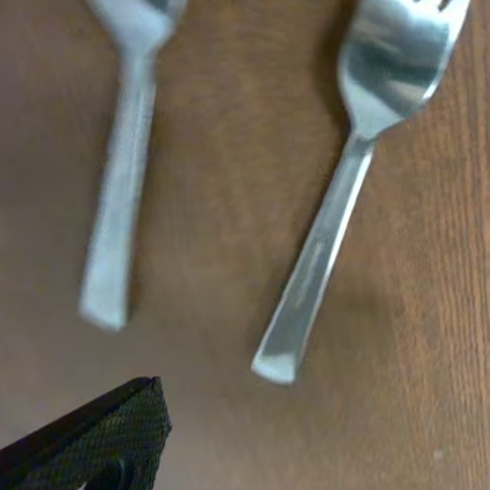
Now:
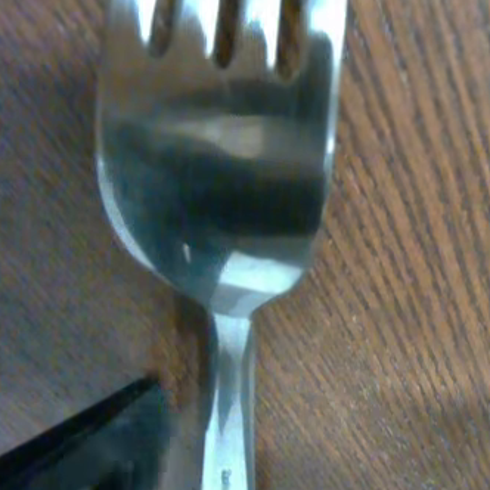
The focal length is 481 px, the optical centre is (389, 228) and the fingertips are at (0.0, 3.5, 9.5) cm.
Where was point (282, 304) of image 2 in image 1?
[387, 141]
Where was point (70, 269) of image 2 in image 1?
[281, 98]
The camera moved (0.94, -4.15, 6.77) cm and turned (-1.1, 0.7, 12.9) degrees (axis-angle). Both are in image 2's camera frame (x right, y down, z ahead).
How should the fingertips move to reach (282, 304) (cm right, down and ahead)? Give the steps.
In image 1: (387, 141)
Lens distortion: small
Corrected for the turn = (387, 141) rotated by (1.1, -0.7, -12.9) degrees = (361, 135)
Parallax in y = 135 - 304 = -169 px
Pixels from centre = 135 - 228 = -93 px
Depth = (focal length * move down - pixels from centre * move ahead) / parallax = (481 * (-4.15) - (-93) * 6.77) / (-169) = (-1996.15 - (-629.61)) / (-169) = -1366.54 / (-169) = 8.1 cm
Right of the camera = (x - centre x) * depth / focal length = (282 - 389) * 8.1 / 481 = -1.8 cm
Down from the camera = (y - centre y) * depth / focal length = (304 - 228) * 8.1 / 481 = 1.3 cm
Offset = (right, down, depth) - fingertips = (-1.8, 1.3, 8.1) - (0.0, 3.5, 9.5) = (-1.8, -2.2, -1.4) cm
Would closing now pinch that exact spot? no
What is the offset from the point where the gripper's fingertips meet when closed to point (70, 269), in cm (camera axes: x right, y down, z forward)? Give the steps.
In image 1: (281, 98)
Lens distortion: small
Corrected for the turn = (281, 98) rotated by (1.1, -0.7, -12.9) degrees = (247, 116)
Parallax in x = 247 - 70 = 177 px
Pixels from centre = 247 - 389 = -142 px
Depth = (focal length * move right - pixels from centre * move ahead) / parallax = (481 * 0.94 - (-142) * 6.77) / 177 = (452.14 - (-961.34)) / 177 = 1413.48 / 177 = 8.0 cm
Right of the camera = (x - centre x) * depth / focal length = (70 - 389) * 8.0 / 481 = -5.3 cm
Down from the camera = (y - centre y) * depth / focal length = (269 - 228) * 8.0 / 481 = 0.7 cm
Offset = (right, down, depth) - fingertips = (-5.3, 0.7, 8.0) - (0.0, 3.5, 9.5) = (-5.3, -2.8, -1.5) cm
Would closing now pinch that exact spot? no
